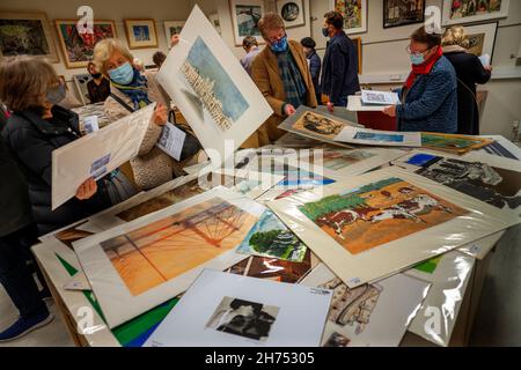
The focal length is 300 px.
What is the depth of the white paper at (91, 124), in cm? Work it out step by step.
Endpoints: (90, 115), (90, 133)
Real span: about 9.3 cm
Span in pixels = 133 - 115 = 18 px
Distance = focal length * real span / span in pixels = 300 * 9.3 / 18 = 155.0 cm
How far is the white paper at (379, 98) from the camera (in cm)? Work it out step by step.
Endpoints: (360, 97), (399, 98)
Real span: about 19.0 cm
Span in pixels = sqrt((399 - 360)^2 + (98 - 97)^2) = 39 px
Distance = focal length * real span / span in pixels = 300 * 19.0 / 39 = 146.2 cm
